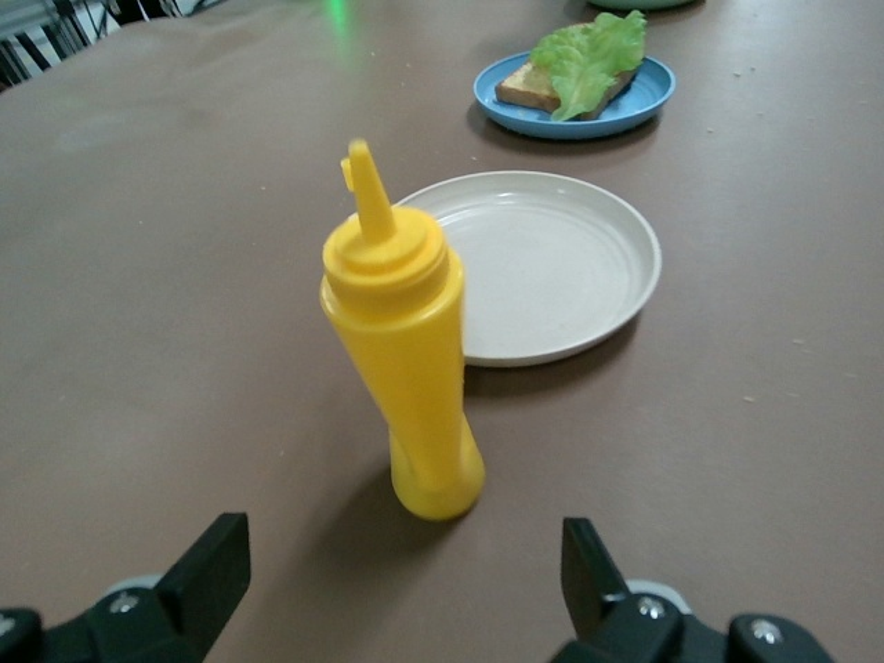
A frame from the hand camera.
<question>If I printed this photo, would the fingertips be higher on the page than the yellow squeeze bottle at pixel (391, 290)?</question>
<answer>no</answer>
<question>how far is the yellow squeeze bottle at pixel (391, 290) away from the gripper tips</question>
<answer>2.9 inches</answer>
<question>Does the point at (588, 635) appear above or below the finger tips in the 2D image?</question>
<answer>below</answer>
